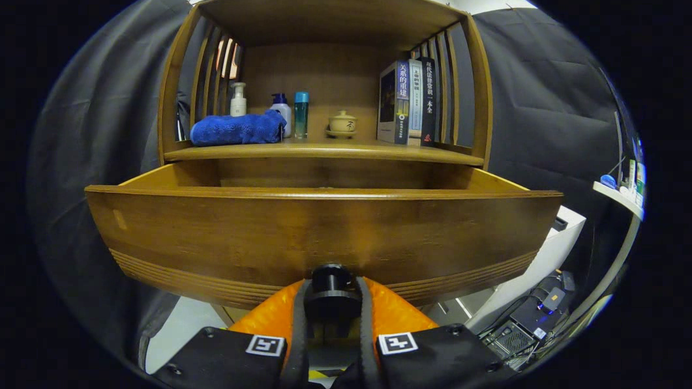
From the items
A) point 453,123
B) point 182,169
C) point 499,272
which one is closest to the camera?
point 499,272

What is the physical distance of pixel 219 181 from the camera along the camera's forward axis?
417 millimetres

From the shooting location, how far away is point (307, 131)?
596 millimetres

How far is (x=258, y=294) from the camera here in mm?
151

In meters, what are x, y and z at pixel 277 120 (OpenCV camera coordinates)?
(-0.123, -0.155, 0.345)

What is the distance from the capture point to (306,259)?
5.92 inches

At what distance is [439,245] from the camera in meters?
0.16

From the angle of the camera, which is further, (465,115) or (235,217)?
(465,115)

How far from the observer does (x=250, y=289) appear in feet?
0.50

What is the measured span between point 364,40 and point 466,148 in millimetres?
487

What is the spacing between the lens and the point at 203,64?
10.73 inches

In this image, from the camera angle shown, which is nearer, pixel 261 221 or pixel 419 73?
pixel 261 221

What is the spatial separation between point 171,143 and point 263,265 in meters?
0.30

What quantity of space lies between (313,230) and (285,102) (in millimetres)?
489

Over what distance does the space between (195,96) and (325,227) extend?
0.41 meters

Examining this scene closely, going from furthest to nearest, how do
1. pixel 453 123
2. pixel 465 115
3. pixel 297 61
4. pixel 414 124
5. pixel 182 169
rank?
pixel 465 115
pixel 297 61
pixel 414 124
pixel 453 123
pixel 182 169

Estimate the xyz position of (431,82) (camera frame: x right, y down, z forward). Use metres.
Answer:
(0.215, -0.313, 0.414)

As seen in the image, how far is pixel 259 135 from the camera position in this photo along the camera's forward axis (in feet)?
1.09

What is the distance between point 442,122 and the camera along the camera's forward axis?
0.43m

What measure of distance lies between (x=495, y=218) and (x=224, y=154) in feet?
1.11

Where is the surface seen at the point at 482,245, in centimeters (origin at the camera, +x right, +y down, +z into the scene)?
(12.9, 5.5, 16.2)

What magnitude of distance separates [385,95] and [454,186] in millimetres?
341
